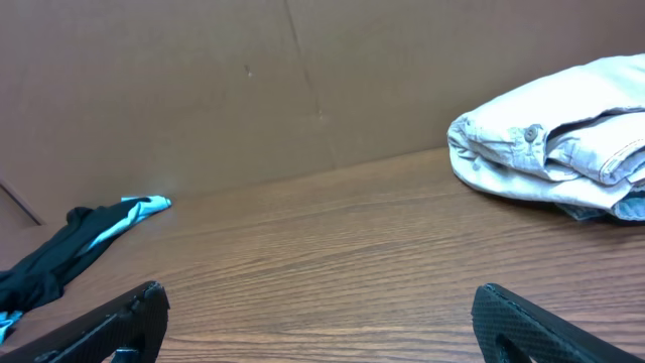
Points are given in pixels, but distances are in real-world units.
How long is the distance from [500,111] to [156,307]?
45.3cm

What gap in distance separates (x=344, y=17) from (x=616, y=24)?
402 millimetres

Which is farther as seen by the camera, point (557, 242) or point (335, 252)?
point (335, 252)

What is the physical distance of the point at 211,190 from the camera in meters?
0.733

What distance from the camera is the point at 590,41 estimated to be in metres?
0.494

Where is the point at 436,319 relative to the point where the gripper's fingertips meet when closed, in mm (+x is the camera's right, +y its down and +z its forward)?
(106, 90, 199)

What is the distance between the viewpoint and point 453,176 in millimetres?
500

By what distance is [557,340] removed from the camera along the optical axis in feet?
0.205

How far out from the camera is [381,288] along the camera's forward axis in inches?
13.57

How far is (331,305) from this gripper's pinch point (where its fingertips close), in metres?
0.269

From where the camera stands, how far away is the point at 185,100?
62.5 cm

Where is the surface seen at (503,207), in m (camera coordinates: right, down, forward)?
(0.228, 0.033, 0.403)

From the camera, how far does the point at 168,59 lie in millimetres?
586

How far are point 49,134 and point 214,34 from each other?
0.469 meters

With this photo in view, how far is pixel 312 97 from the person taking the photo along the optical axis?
23.26 inches

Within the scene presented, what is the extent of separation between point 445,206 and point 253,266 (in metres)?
0.273

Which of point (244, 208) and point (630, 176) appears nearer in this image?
point (630, 176)

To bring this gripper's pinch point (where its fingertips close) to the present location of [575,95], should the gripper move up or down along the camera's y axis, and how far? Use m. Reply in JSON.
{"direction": "up", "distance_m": 0.134}

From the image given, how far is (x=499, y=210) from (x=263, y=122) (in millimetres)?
427

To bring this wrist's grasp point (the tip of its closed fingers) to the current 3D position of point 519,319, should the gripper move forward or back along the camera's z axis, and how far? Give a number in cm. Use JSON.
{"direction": "back", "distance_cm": 2.1}

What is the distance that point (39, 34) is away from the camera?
592 mm

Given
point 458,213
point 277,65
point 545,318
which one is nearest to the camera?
point 545,318

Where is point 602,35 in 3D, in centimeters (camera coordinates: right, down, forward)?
(42.6, -21.8, 48.8)

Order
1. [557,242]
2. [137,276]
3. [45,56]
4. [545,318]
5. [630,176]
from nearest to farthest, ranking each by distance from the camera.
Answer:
[545,318] → [630,176] → [557,242] → [137,276] → [45,56]

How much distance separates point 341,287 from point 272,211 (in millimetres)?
245

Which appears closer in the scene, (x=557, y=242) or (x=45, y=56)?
(x=557, y=242)

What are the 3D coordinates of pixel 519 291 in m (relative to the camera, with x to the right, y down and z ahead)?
(0.181, 0.101, 0.293)
